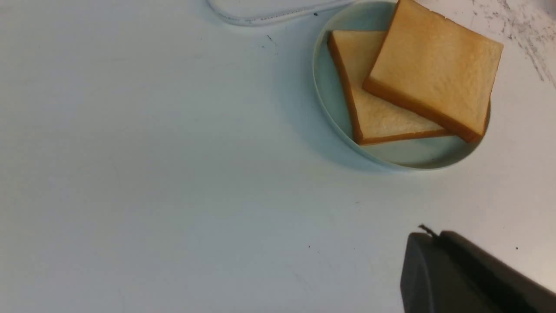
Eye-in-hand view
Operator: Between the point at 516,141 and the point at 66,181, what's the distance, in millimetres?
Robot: 443 mm
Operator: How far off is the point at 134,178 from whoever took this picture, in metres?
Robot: 0.305 m
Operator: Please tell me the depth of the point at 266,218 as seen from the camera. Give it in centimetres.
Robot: 32.3 cm
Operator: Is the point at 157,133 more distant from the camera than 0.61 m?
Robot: no
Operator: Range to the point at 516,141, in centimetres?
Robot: 43.4 cm
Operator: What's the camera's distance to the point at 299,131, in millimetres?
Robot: 360 mm
